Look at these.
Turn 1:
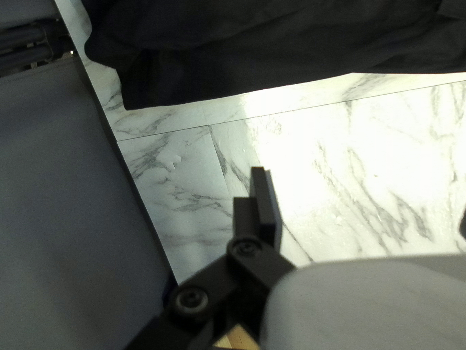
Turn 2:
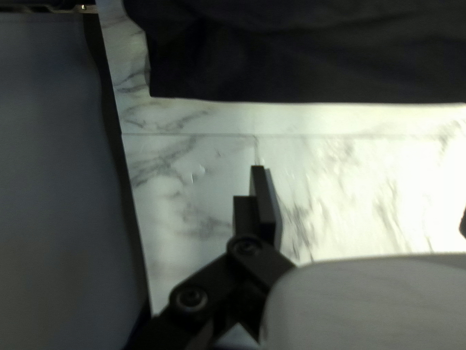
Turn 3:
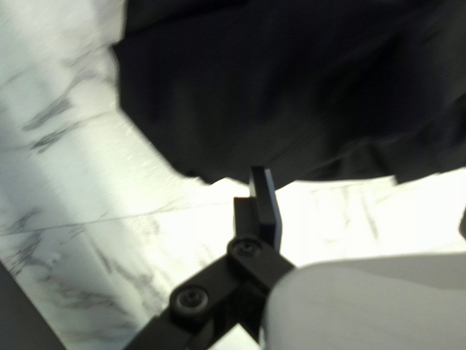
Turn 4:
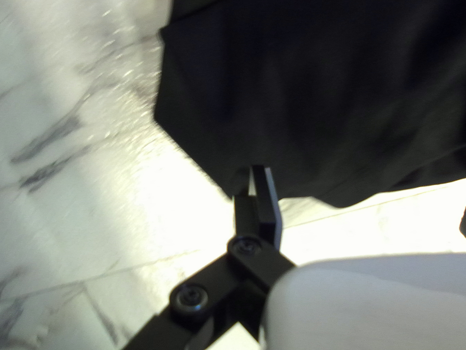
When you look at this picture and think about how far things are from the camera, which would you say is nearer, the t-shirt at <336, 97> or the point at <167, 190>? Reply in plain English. It's the t-shirt at <336, 97>.
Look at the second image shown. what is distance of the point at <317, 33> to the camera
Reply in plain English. I'd say 30.9 cm.
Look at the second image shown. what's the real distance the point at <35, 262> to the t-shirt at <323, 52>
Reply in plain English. Around 32.5 cm.
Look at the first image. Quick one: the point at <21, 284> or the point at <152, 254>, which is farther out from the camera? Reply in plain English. I think the point at <152, 254>.
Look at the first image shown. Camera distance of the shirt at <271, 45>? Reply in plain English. 38.6 cm, roughly.
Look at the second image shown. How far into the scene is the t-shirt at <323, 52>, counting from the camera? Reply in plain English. Roughly 31.2 cm from the viewpoint.
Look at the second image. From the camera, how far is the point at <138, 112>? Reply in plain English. About 38.9 cm from the camera.
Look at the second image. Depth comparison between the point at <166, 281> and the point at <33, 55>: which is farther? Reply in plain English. The farther one is the point at <166, 281>.
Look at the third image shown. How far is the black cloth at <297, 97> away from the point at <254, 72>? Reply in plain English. About 3.7 cm apart.
